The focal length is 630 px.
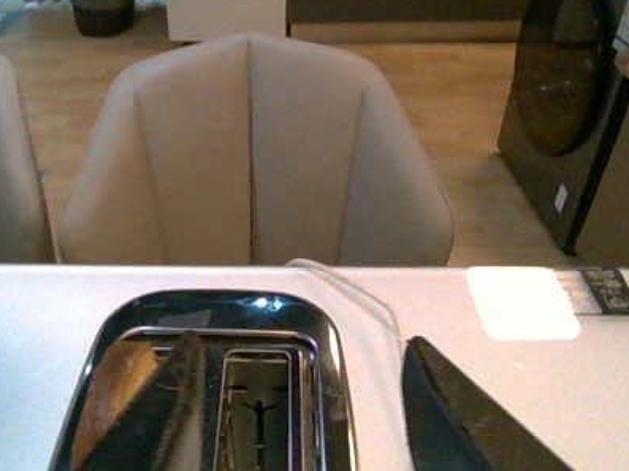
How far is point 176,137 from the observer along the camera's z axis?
81.5cm

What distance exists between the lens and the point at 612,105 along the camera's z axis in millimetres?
1634

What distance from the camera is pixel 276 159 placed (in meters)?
0.859

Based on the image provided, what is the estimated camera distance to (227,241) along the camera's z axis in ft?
2.919

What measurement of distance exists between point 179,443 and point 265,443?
0.339m

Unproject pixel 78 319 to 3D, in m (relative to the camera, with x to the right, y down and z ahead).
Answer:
(-0.246, 0.088, 0.638)

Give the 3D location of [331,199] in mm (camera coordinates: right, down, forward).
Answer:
(22, -50, 861)

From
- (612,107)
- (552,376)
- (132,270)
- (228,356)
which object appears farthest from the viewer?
(612,107)

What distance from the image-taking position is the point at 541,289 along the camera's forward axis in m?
0.706

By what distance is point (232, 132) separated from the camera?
0.845 m

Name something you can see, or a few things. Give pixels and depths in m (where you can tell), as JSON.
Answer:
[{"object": "bread", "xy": [111, 390], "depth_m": 0.284}, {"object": "dark appliance", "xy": [561, 65]}]

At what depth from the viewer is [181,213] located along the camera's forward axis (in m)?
0.849

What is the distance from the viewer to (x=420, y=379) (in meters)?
0.093

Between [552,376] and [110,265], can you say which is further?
[110,265]

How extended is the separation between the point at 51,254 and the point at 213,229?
220 mm

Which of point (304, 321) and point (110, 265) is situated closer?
point (304, 321)

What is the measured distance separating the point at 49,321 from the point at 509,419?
0.631 m

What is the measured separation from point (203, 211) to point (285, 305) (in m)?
0.498
